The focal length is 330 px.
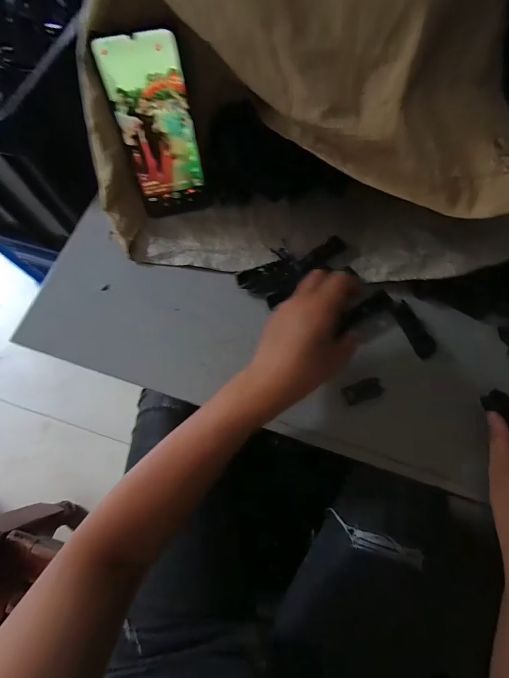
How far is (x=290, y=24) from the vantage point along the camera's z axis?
0.231 meters

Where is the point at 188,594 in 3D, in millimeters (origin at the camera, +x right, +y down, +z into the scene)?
(-81, 314, 400)

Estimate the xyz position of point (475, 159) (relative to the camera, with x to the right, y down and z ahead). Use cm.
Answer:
(16.3, -13.3, 24.1)

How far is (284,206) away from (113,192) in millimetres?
204

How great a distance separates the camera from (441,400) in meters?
0.336

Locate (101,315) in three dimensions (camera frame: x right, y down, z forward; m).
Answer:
(-0.178, -0.027, 0.379)

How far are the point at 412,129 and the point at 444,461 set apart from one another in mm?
296

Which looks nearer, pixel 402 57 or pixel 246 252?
pixel 402 57

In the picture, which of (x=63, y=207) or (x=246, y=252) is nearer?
(x=246, y=252)

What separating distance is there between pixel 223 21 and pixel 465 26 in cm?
19.1

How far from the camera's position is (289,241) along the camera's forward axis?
39.9cm

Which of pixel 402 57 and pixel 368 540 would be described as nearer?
pixel 402 57

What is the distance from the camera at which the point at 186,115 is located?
1.111 feet

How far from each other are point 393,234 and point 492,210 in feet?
0.467

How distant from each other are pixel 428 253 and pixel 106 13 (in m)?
0.373

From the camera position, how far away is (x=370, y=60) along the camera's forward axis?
23.1cm

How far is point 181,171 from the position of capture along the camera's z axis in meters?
0.377

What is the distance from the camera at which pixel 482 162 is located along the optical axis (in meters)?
0.241

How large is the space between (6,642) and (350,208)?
46.7 centimetres

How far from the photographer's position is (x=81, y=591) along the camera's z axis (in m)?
0.203

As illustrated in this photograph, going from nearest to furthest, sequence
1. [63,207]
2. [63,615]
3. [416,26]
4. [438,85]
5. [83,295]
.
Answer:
[63,615]
[416,26]
[438,85]
[83,295]
[63,207]

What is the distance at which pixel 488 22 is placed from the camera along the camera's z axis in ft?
0.891

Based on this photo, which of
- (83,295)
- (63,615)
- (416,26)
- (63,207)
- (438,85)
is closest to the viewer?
(63,615)
